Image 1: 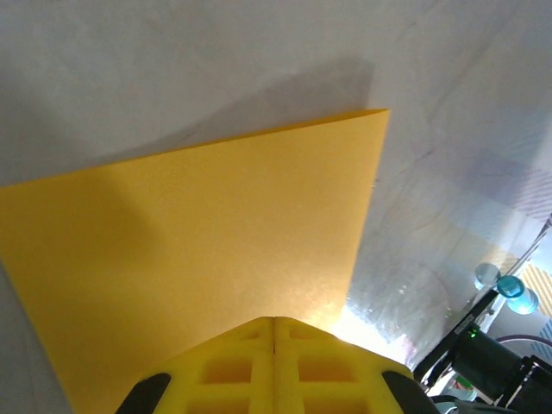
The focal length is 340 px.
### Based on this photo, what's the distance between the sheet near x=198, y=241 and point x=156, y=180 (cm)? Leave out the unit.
2.0

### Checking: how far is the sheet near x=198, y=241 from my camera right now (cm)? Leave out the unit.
7.8

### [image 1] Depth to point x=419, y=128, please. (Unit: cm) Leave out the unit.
12.1

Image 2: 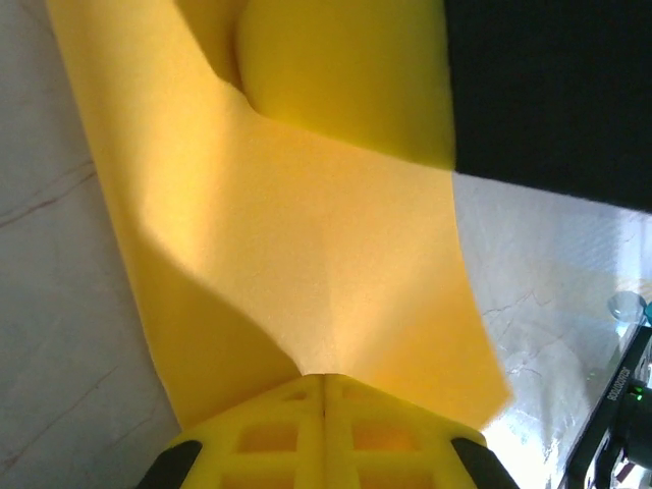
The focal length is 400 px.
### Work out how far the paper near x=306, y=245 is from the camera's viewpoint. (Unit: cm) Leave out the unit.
8.7

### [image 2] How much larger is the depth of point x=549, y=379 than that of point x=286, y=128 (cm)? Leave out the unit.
13.9

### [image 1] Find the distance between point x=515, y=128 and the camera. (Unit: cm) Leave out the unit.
19.3

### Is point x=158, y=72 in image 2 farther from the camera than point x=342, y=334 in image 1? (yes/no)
No

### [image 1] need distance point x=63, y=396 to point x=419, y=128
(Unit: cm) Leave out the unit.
13.0

